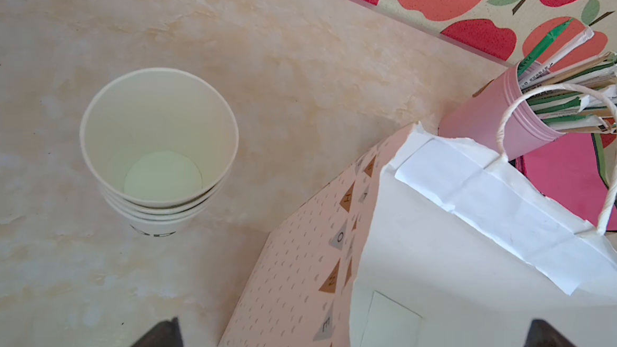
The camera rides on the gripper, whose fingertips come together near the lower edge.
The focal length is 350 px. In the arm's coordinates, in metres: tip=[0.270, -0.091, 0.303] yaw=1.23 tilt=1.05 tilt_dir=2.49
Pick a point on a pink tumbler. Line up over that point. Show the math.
Pink tumbler: at (473, 122)
Spot straight below the gripper: (204, 342)
Error right in the image ≈ 0.304 m
Error up in the image ≈ 0.256 m
Image right, in the arm's axes = (cos(yaw), sin(yaw)) = (cos(1.23), sin(1.23)) = (0.334, 0.942)
Image up, in the arm's axes = (-sin(yaw), cos(yaw)) = (-0.942, 0.334)
Move = error right × image right + error up × image up = 0.304 × (0.334, 0.942) + 0.256 × (-0.942, 0.334) = (-0.140, 0.372) m
Goal = tip + move = (0.270, -0.091) + (-0.140, 0.372) = (0.130, 0.281) m
Length of the move = √((-0.140)² + 0.372²) = 0.397 m
Lined up already (within 0.02 m)? 0.397 ≥ 0.02, so no
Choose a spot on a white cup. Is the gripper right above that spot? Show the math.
White cup: at (157, 131)
Spot straight below the gripper: (204, 342)
Error right in the image ≈ -0.073 m
Error up in the image ≈ 0.138 m
Image right, in the arm's axes = (cos(yaw), sin(yaw)) = (cos(1.23), sin(1.23)) = (0.334, 0.942)
Image up, in the arm's axes = (-sin(yaw), cos(yaw)) = (-0.942, 0.334)
Move = error right × image right + error up × image up = -0.073 × (0.334, 0.942) + 0.138 × (-0.942, 0.334) = (-0.154, -0.023) m
Goal = tip + move = (0.270, -0.091) + (-0.154, -0.023) = (0.116, -0.114) m
Length of the move = √((-0.154)² + (-0.023)²) = 0.156 m
Lined up (within 0.02 m)? 0.156 ≥ 0.02, so no
